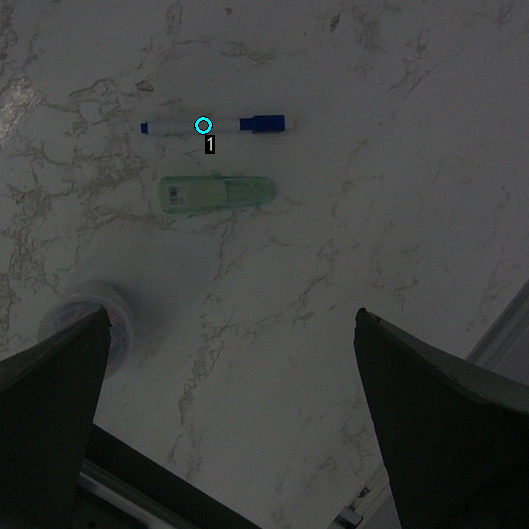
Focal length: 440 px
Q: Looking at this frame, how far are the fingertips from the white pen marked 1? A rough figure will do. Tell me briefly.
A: Roughly 21 cm.
